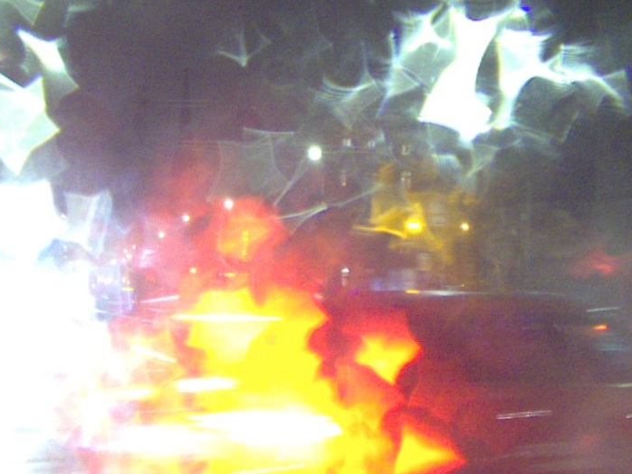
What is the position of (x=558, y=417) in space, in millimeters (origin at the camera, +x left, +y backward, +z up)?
(-1181, -4611, -869)

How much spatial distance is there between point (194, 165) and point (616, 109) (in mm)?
52744

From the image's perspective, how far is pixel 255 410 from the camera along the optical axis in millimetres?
3576

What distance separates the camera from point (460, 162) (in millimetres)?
30541

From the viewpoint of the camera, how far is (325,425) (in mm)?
3696

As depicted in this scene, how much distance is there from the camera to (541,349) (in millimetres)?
4743

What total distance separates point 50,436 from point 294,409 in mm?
5512

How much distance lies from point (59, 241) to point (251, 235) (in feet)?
56.1

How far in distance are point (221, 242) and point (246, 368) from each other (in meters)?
2.87

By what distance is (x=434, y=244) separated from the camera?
30.6 meters

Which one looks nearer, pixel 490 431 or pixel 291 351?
pixel 291 351

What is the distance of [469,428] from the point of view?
4.17 meters

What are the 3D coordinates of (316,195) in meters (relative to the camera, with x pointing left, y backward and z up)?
(0.01, -6.21, 0.27)

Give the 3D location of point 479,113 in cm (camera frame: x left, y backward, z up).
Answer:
(-518, -3032, 383)

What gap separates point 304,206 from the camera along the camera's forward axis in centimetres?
622

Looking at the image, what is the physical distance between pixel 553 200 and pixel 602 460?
53.0m

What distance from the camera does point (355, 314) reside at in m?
4.12

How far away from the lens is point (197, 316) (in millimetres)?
4250

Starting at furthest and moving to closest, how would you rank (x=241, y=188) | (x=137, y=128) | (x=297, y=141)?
(x=297, y=141) > (x=137, y=128) > (x=241, y=188)

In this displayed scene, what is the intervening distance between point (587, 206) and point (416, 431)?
5493 centimetres

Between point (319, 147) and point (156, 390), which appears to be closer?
point (156, 390)

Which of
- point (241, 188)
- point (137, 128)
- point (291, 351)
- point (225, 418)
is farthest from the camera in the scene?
point (137, 128)

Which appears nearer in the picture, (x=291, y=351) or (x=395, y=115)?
(x=291, y=351)
